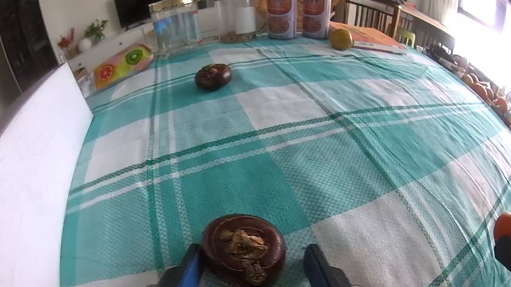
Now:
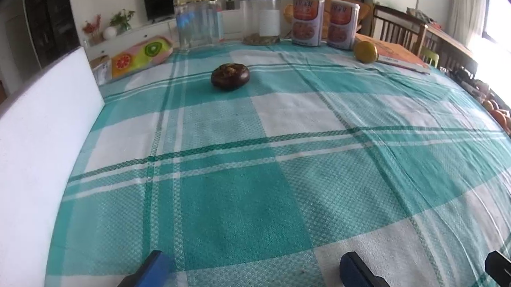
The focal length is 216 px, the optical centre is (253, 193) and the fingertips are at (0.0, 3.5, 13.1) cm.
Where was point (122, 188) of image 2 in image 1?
[125, 193]
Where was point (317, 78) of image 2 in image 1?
[296, 70]
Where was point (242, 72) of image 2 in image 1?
[224, 71]
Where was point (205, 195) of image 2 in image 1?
[205, 189]
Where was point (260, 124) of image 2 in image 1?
[247, 119]
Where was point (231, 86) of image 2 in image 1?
[215, 85]
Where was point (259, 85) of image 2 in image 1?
[241, 82]
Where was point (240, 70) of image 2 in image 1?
[222, 70]
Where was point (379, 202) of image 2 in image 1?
[365, 179]
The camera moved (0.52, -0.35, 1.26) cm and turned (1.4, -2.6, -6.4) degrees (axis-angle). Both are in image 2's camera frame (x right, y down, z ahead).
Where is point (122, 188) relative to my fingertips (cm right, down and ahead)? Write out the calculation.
Same point in image 1: (125, 193)
Lens distortion: too large to triangulate
Estimated depth ≈ 14.8 cm
Right of the camera ≈ -10.3 cm
Down from the camera ≈ -0.4 cm
From the fingertips = (right, down, depth) - fingertips = (-10.3, -0.4, 14.8) - (0.0, 3.5, 13.1) = (-10.3, -3.9, 1.7) cm
Between the fingers? no
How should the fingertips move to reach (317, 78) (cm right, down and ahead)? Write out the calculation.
Same point in image 1: (296, 70)
Lens distortion: too large to triangulate
Estimated depth ≈ 25.6 cm
Right of the camera ≈ 8.9 cm
Down from the camera ≈ -15.7 cm
From the fingertips = (right, down, depth) - fingertips = (8.9, -15.7, 25.6) - (0.0, 3.5, 13.1) = (8.9, -19.2, 12.5) cm
Between the fingers? no
